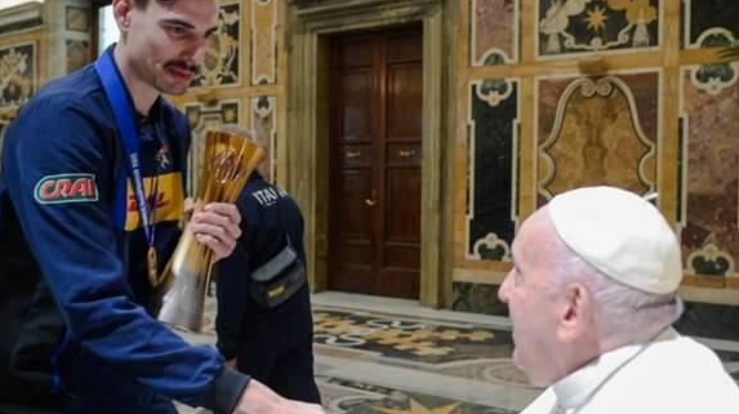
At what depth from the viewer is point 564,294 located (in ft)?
4.83

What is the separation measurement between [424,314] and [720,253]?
259 cm

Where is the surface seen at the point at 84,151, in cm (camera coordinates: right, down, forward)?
(-55, -11, 164)

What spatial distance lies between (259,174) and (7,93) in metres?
11.0

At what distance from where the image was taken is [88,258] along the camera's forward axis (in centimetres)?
157

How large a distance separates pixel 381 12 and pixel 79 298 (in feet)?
25.0

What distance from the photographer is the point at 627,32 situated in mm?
7343

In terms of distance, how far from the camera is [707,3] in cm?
700

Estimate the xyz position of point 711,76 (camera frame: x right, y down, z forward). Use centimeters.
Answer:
(271, -104, 697)

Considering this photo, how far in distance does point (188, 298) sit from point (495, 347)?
197 inches

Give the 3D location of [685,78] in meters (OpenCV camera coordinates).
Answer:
(2.55, -1.04, 7.08)

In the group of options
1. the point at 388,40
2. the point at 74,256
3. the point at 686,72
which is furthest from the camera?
the point at 388,40

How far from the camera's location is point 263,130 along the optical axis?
32.2ft

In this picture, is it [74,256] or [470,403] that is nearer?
[74,256]

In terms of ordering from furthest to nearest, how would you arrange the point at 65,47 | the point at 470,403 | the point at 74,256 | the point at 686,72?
the point at 65,47, the point at 686,72, the point at 470,403, the point at 74,256

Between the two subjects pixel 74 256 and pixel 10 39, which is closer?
pixel 74 256

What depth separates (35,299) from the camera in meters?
1.70

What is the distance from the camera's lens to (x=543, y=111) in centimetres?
779

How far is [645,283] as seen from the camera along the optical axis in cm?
143

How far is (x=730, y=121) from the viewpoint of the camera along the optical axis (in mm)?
6901

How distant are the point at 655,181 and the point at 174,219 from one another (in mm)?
5950

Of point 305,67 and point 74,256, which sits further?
point 305,67

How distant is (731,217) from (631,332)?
5980mm
